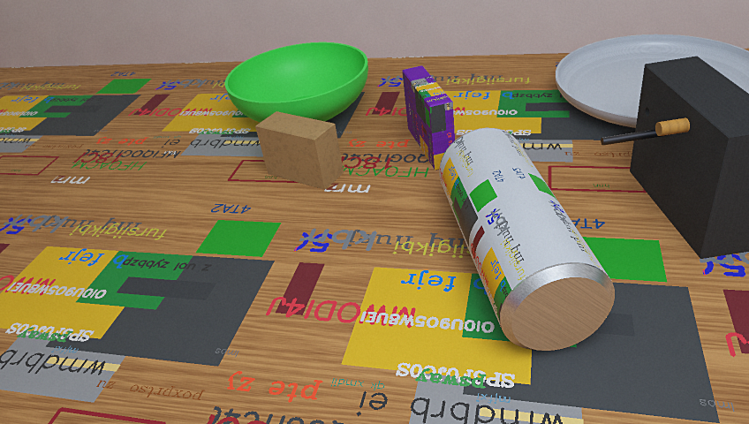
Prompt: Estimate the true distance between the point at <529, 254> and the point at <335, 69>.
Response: 329 millimetres

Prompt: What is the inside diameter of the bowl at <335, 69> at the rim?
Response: 113 millimetres

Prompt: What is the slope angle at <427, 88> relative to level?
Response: 0 degrees

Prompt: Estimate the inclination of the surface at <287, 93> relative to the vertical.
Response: 59 degrees

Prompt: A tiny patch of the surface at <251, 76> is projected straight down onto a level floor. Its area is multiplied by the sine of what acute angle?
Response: 22 degrees

